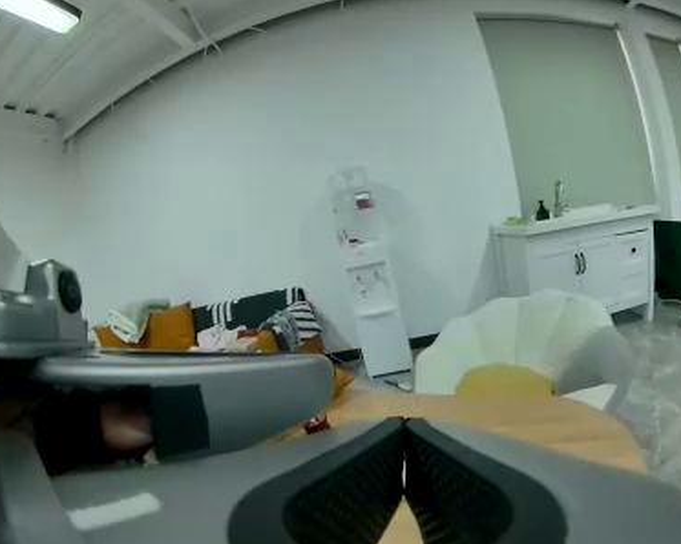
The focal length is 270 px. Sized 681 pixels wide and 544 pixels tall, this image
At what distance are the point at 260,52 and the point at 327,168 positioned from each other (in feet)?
3.60

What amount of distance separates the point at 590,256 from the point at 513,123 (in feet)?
3.63

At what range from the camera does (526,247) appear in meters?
1.22

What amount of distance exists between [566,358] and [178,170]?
2.74 meters

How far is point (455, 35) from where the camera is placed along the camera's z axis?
1.50m

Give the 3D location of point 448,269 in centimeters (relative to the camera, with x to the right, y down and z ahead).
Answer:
(72.0, -2.2, 175.9)

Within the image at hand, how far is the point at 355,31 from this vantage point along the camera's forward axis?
164.4 centimetres

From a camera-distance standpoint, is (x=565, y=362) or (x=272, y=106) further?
(x=272, y=106)

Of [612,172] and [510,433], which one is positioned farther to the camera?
[612,172]

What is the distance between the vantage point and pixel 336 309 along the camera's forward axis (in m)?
1.97

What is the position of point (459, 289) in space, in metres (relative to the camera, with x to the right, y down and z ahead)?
(0.805, 0.117, 1.761)

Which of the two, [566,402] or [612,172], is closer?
[566,402]

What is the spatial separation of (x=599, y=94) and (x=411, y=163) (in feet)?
5.69

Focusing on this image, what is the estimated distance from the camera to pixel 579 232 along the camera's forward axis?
3.704 ft

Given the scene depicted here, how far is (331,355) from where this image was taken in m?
2.02

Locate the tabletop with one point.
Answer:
(532,426)

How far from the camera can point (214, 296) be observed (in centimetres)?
217.2

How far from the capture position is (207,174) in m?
2.03
